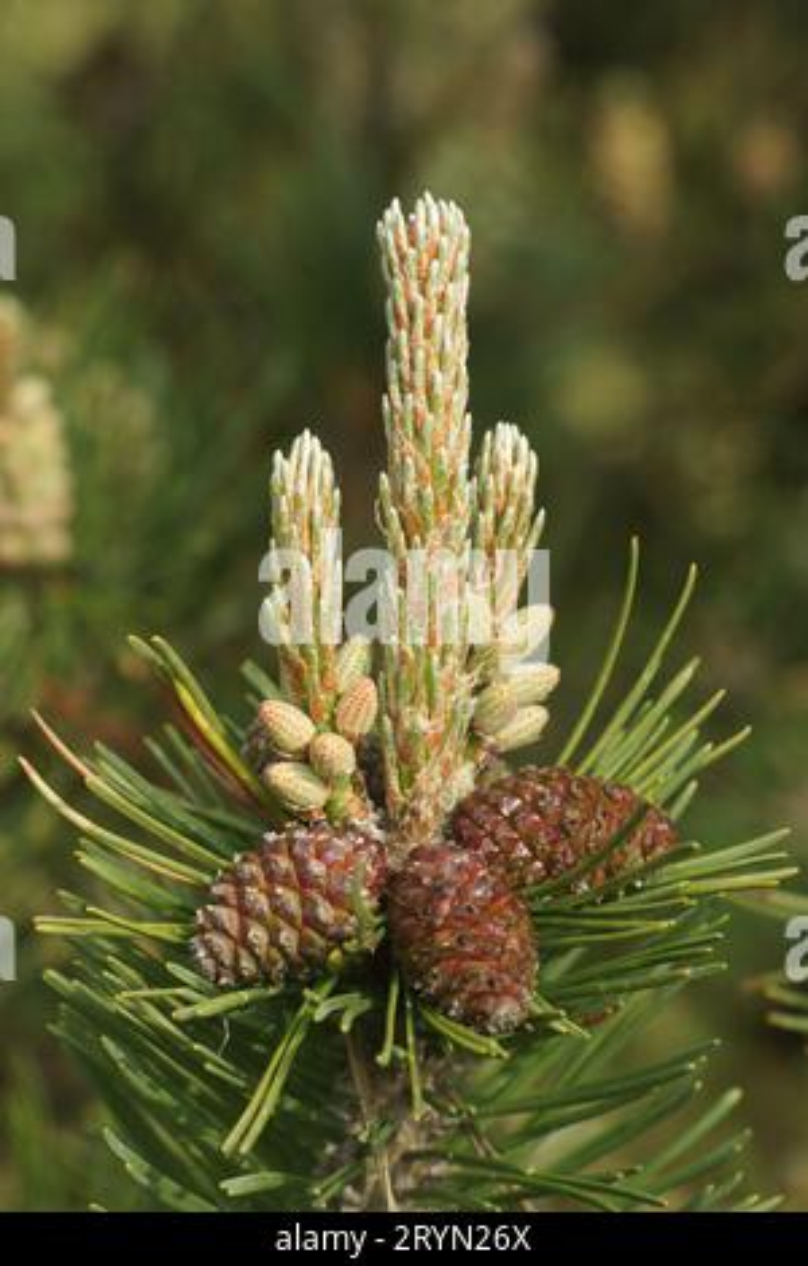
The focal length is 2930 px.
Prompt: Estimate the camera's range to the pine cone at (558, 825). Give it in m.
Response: Roughly 0.461 m

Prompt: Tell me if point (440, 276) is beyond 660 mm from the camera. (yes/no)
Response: No

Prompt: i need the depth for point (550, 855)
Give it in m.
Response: Roughly 0.462 m

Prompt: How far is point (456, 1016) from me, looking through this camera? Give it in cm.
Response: Roughly 45.5 cm

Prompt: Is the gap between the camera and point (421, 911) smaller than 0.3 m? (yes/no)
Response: No

